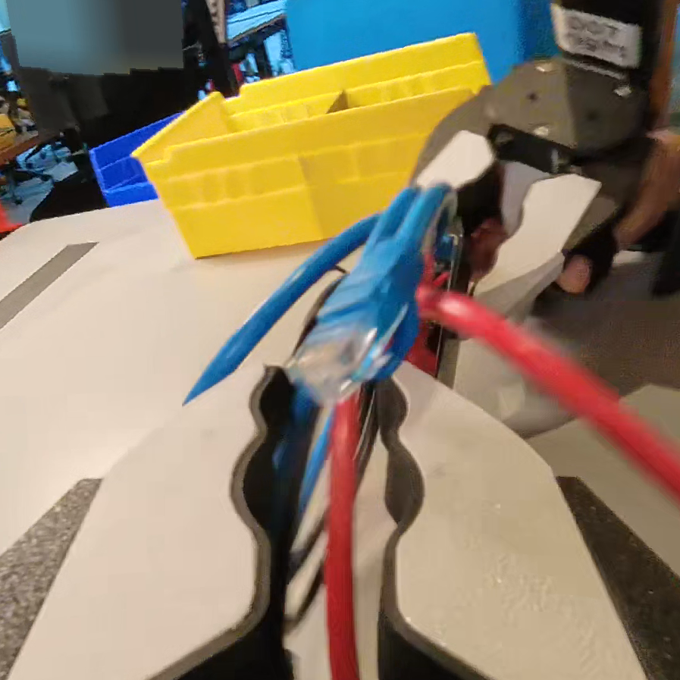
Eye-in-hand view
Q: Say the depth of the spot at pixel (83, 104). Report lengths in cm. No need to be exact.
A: The z-distance from the camera to the spot at pixel (83, 104) is 205 centimeters.
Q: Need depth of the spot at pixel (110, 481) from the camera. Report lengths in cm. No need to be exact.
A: In camera coordinates, the spot at pixel (110, 481) has a depth of 9 centimeters.
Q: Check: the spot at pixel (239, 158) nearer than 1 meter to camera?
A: yes
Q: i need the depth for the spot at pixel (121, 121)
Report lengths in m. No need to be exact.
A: In camera coordinates, the spot at pixel (121, 121) has a depth of 2.21 meters.
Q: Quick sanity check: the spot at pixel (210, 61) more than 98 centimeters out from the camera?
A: yes
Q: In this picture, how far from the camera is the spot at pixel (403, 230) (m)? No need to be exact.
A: The distance between the lens and the spot at pixel (403, 230) is 0.13 meters.
